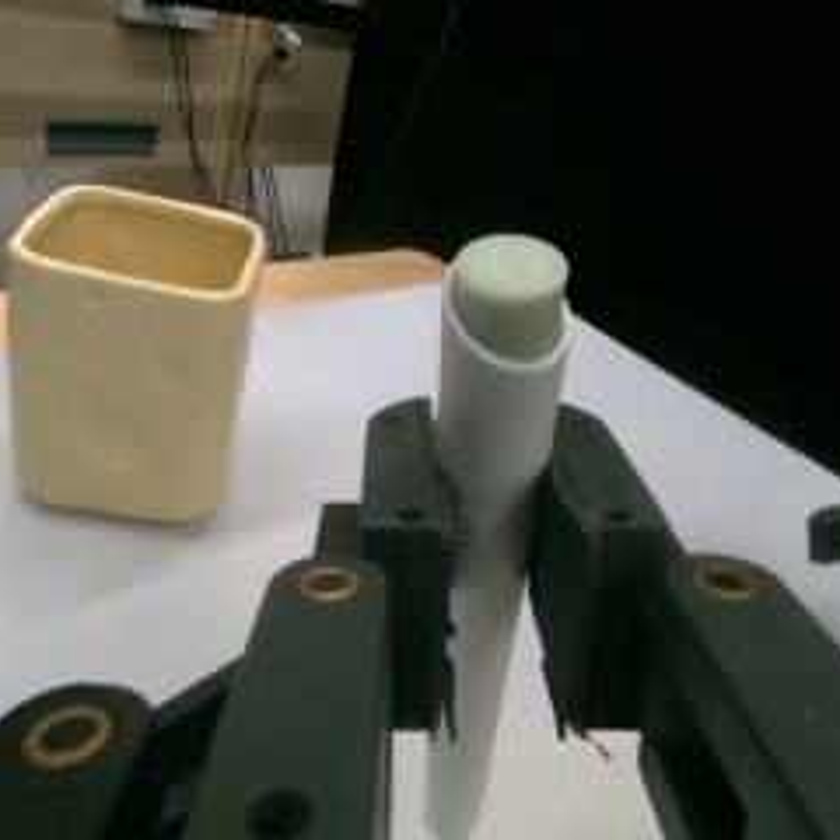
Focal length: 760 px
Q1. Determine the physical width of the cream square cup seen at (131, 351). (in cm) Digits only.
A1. 8.0

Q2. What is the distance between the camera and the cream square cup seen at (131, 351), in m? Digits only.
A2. 0.258

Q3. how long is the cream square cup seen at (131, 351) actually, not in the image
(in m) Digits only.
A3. 0.129

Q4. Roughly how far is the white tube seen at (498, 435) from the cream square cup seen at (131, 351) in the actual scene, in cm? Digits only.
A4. 20.2

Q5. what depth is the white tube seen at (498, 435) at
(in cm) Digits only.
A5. 8.6

